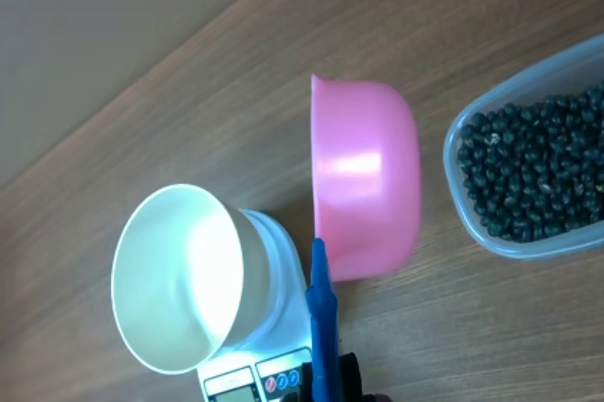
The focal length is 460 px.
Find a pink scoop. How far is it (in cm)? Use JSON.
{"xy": [366, 193], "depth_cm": 13.7}
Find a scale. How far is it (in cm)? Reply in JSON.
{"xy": [250, 375], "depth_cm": 45.5}
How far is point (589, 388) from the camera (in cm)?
33.1
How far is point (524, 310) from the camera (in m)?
0.36
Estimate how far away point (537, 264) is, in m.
0.36
